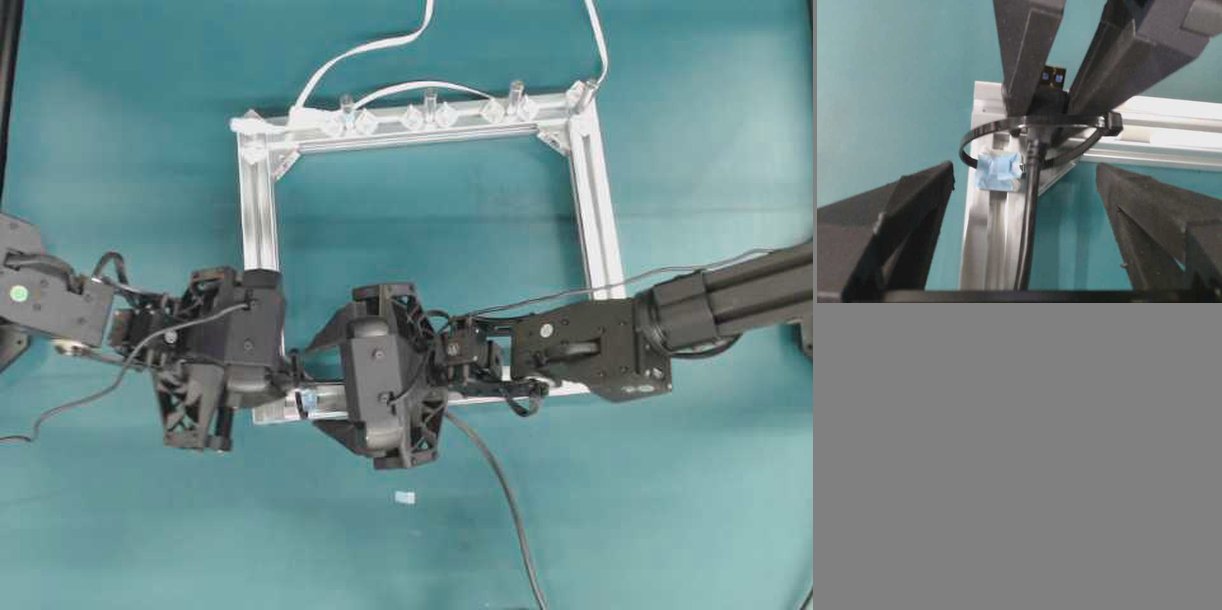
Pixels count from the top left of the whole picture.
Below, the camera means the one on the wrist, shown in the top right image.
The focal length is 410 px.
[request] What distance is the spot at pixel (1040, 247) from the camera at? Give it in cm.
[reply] approx. 21.3 centimeters
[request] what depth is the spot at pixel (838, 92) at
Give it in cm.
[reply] approx. 23.4 centimeters
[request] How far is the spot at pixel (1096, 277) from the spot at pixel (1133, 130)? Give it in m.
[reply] approx. 0.078 meters
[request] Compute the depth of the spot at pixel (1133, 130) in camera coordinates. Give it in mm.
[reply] approx. 212 millimeters
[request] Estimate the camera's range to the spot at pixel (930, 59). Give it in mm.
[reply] approx. 250 millimeters
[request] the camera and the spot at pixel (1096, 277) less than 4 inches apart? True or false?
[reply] false
